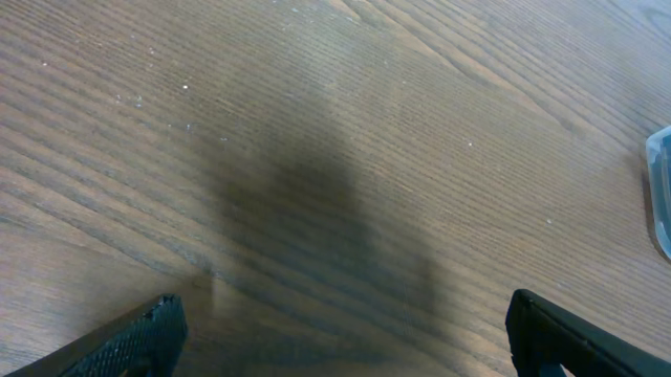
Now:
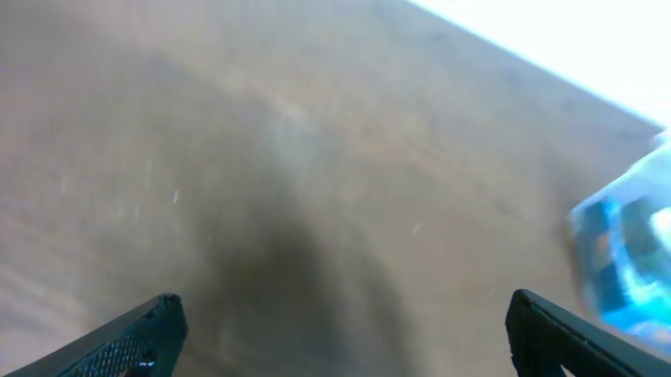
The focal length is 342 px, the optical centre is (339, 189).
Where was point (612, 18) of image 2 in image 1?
out of view
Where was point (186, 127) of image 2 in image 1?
[194, 4]
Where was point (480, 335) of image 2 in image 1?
[539, 269]
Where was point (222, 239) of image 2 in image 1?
[242, 141]
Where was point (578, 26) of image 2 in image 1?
out of view
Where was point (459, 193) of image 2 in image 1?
[521, 107]
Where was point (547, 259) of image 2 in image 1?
[617, 190]
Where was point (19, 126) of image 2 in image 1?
out of view
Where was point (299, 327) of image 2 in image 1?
[334, 247]
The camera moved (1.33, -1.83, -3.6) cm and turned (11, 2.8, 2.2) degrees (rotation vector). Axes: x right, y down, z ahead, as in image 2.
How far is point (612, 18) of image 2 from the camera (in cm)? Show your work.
In image 1: out of view, so can't triangulate
Depth: about 46.0 cm
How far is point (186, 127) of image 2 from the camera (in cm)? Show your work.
In image 1: (194, 4)
Lens distortion: small
Corrected for the turn = (194, 4) rotated by (-11, -2.8, -2.2) degrees = (181, 84)
Shift in y = 84 - 127 = -43 px
Pixels from centre = 84 - 189 = -105 px
Depth = (focal length * move down - pixels from centre * move ahead) / shift = (342 * (-1.83) - (-105) * (-3.6)) / (-43) = (-625.86 - 378) / (-43) = -1003.86 / (-43) = 23.3 cm
